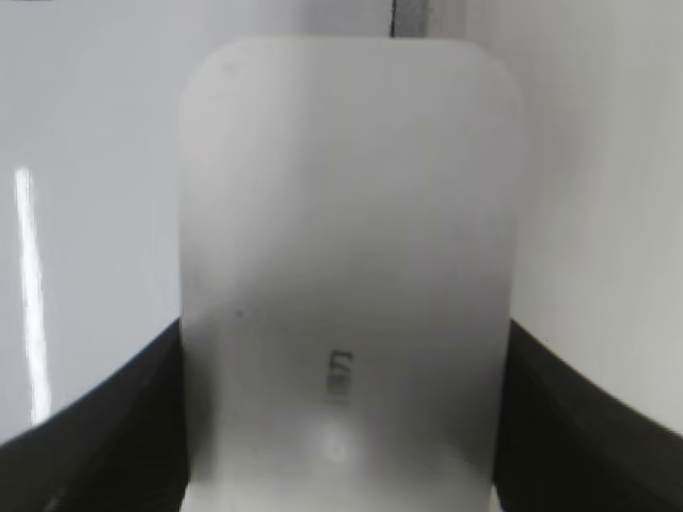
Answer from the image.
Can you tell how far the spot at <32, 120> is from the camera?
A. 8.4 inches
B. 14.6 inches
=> A.
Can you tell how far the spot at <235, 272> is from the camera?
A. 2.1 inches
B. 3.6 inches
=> B.
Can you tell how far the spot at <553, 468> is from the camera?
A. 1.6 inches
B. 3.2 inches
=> B.
